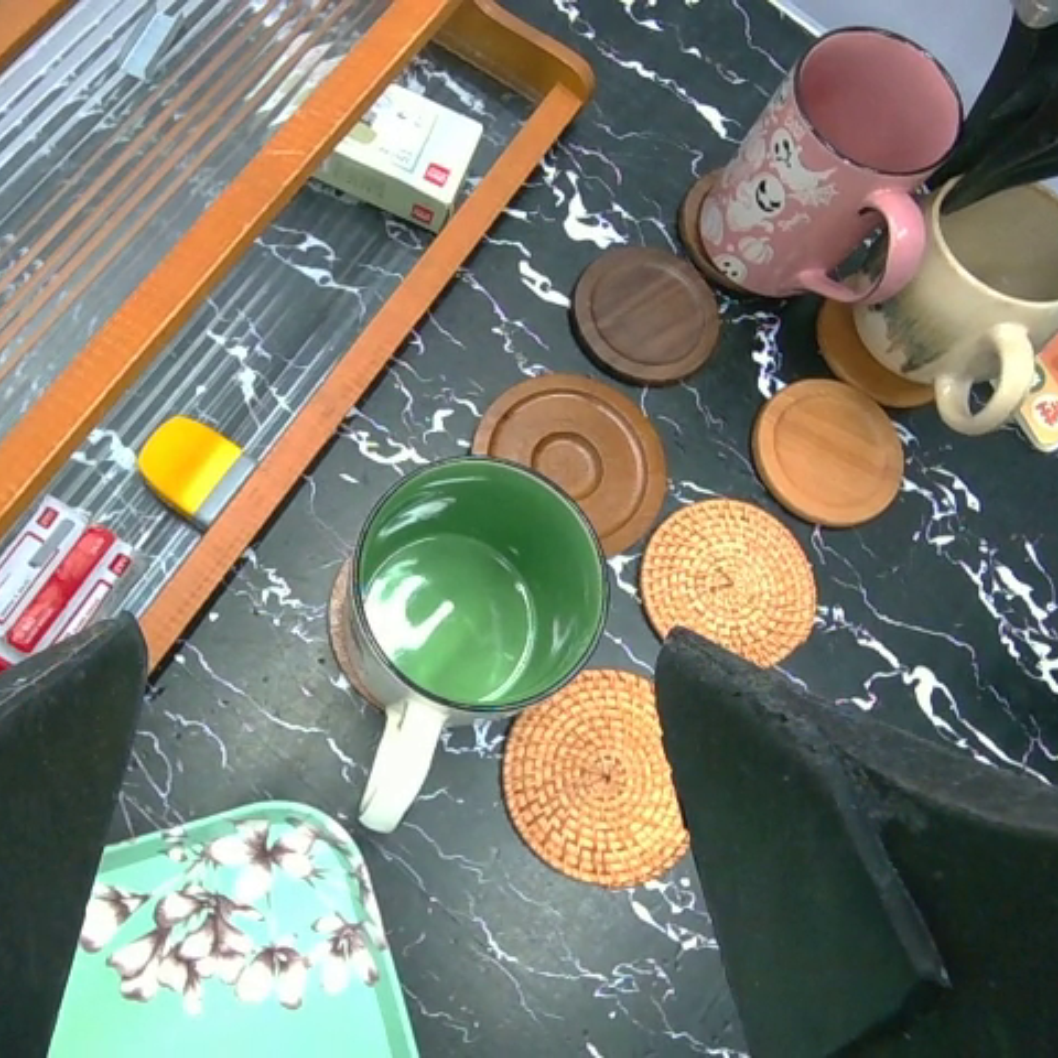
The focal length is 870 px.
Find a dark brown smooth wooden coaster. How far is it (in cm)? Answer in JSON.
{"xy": [569, 428], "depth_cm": 48.0}
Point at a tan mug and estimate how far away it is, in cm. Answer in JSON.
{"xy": [1010, 263], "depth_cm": 46.8}
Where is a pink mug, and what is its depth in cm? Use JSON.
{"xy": [865, 115], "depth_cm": 45.9}
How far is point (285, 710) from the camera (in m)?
0.433
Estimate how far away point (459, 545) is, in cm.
44.0
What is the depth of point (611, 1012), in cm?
41.1
